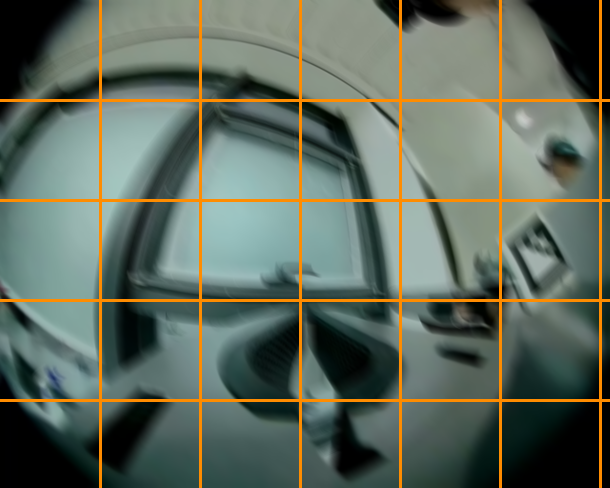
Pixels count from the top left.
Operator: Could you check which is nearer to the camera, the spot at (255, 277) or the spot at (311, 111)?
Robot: The spot at (255, 277).
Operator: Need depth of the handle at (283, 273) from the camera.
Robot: 44.8 centimeters.
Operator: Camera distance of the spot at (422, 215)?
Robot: 46.4 centimeters.
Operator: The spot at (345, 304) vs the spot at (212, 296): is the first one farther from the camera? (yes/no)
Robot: Yes.
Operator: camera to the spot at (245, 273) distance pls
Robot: 43.6 centimeters.
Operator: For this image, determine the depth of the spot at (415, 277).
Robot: 46.1 centimeters.
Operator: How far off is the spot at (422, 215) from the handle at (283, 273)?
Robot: 56.1 centimeters.
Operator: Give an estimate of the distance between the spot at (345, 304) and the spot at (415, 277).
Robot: 28.6 centimeters.
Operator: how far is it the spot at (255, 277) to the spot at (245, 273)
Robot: 3.7 centimeters.
